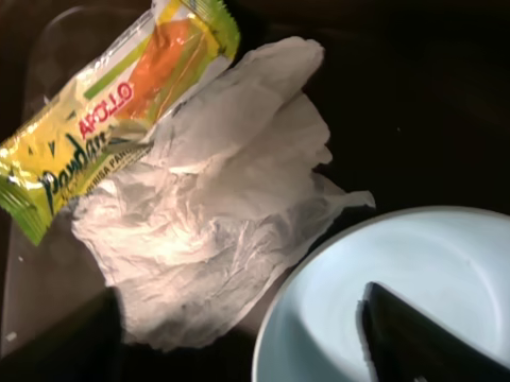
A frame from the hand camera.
fingertips → the small light-blue dish at (483, 271) (inches):
4.6
